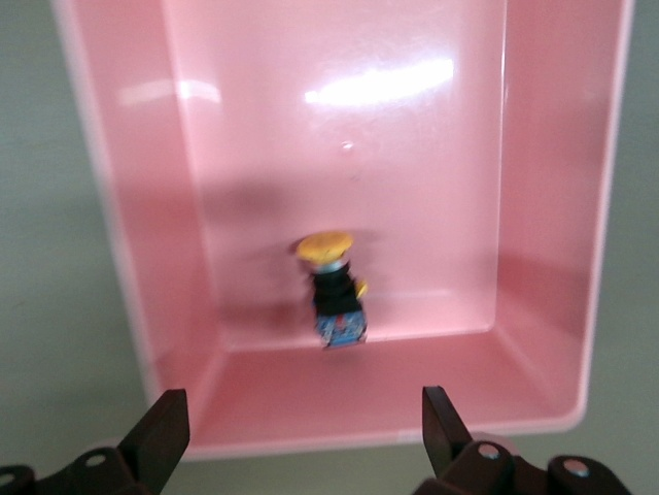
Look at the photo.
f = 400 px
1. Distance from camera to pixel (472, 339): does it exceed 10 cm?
yes
